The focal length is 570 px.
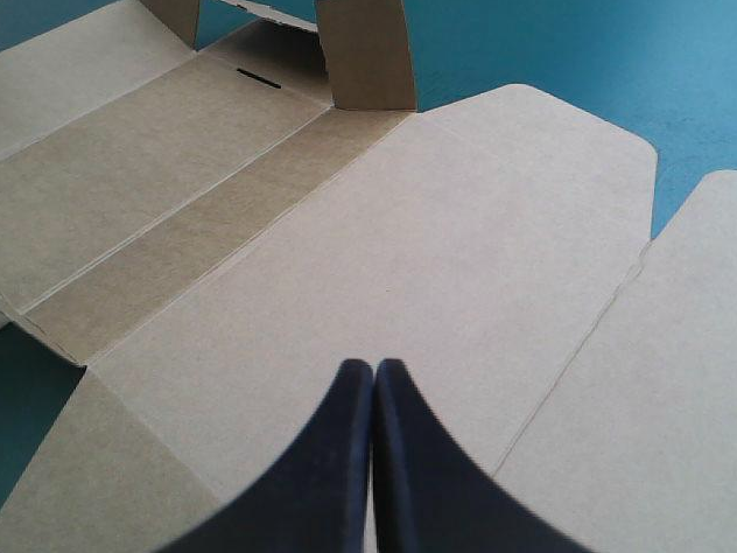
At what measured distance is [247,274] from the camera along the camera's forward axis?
358 mm

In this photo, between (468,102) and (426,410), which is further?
(468,102)

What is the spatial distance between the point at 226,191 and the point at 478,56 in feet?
0.896

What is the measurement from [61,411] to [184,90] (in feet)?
1.027

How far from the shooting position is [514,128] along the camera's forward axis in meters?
0.448

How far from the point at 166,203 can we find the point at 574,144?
303mm

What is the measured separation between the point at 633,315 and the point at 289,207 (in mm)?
226

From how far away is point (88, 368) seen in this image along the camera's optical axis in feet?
1.041

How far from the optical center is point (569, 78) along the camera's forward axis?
492mm

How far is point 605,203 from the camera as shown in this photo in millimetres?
387

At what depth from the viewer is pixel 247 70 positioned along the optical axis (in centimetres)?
52.8

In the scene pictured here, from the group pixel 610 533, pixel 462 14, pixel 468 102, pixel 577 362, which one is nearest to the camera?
pixel 610 533

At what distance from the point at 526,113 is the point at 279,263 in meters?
0.241

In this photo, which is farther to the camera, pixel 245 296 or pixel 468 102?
pixel 468 102

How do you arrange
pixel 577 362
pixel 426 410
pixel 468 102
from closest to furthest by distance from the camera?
1. pixel 426 410
2. pixel 577 362
3. pixel 468 102

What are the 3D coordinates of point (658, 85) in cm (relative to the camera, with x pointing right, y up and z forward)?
(24.1, 15.9, 47.7)

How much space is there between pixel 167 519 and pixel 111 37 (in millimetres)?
440

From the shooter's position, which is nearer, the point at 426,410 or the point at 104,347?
the point at 426,410

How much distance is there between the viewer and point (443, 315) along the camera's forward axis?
331 millimetres

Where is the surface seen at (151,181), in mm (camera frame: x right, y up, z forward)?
(-161, 70, 424)

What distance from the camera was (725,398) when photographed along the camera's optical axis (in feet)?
0.956

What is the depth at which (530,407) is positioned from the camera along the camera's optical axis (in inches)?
11.51

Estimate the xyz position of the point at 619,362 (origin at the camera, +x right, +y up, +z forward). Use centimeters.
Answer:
(13.2, -4.5, 30.7)
